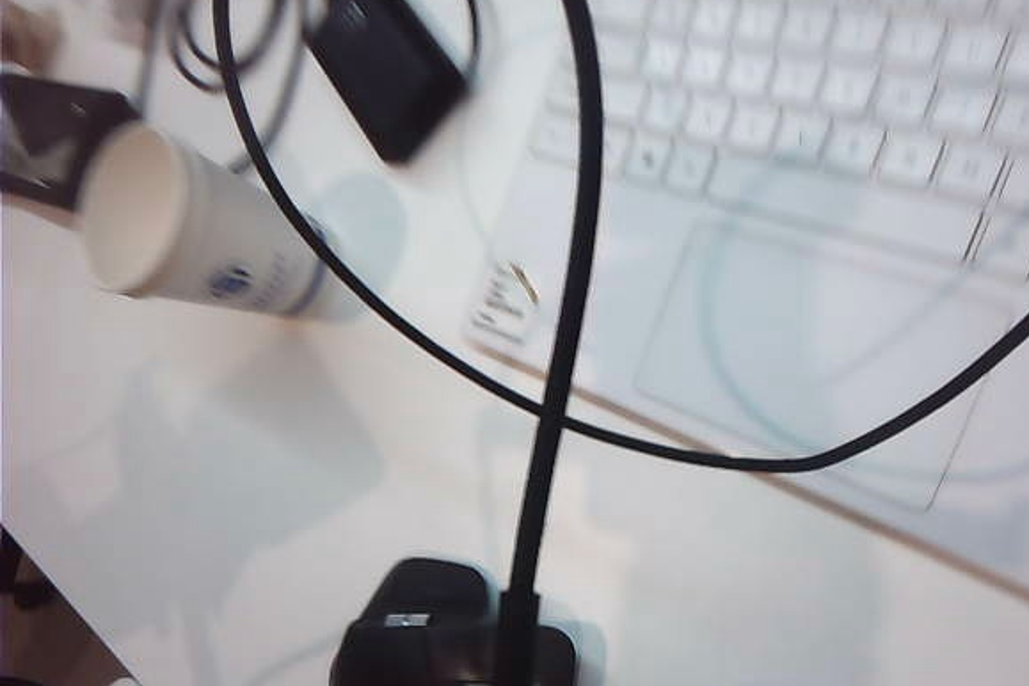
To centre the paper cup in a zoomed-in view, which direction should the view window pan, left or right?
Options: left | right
left
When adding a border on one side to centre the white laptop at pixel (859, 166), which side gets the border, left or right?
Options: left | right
right
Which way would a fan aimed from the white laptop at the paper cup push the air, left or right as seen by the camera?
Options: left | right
left
